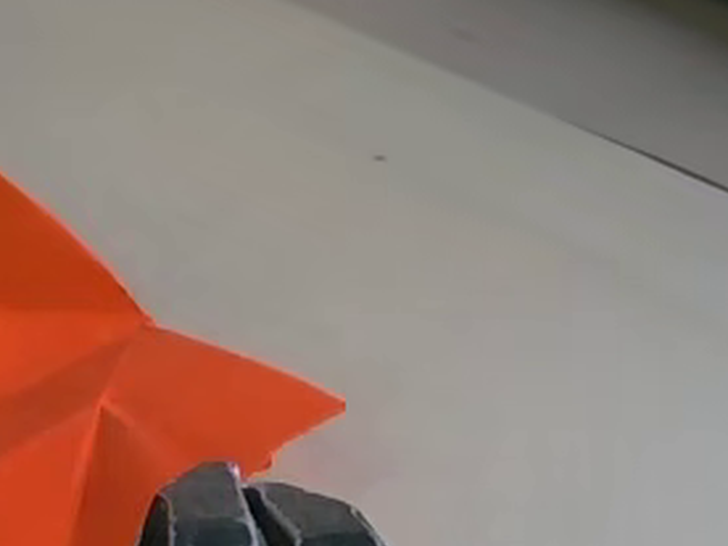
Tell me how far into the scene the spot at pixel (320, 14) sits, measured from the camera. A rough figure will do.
16 inches.
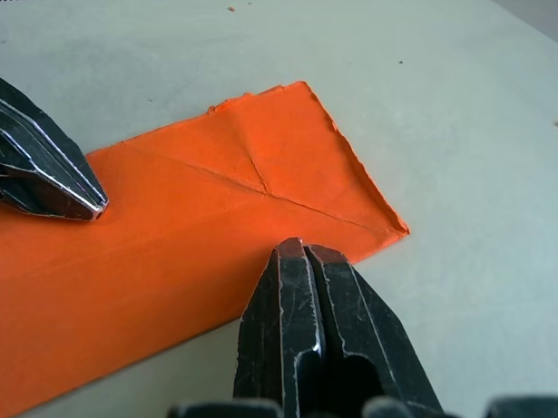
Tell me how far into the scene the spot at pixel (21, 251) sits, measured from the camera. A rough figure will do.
4 inches.
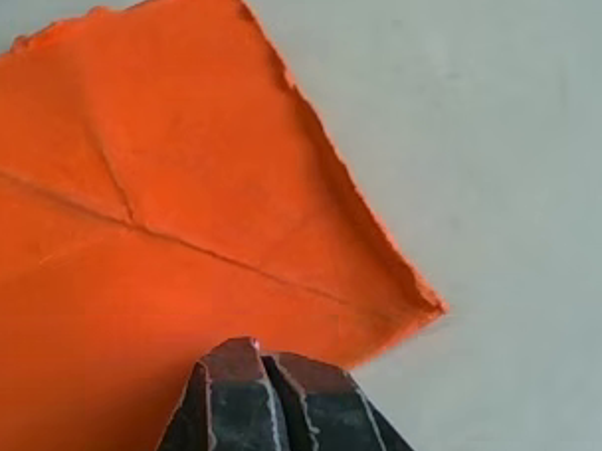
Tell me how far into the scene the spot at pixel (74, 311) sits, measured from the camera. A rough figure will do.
4 inches.
